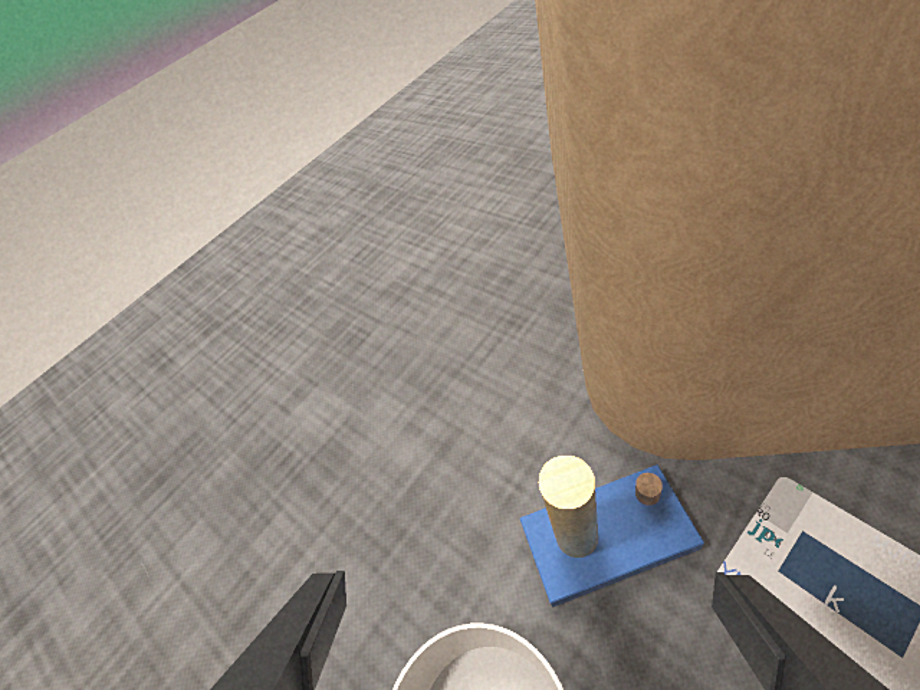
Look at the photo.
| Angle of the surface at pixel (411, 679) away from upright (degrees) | 6 |
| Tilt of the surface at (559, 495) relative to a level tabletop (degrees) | 0 |
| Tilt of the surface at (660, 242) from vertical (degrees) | 0 |
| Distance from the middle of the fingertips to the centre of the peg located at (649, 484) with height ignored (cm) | 6.7 |
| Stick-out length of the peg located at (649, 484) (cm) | 1.1 |
